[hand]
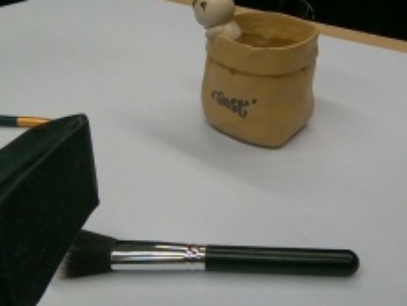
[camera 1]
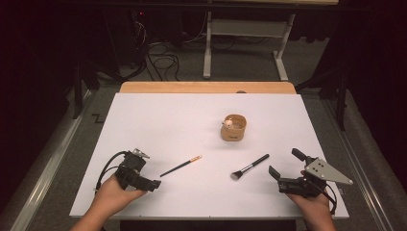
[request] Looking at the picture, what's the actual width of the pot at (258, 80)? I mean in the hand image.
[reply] 7.5 cm
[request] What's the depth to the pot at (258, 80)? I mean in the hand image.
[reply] 25.5 cm
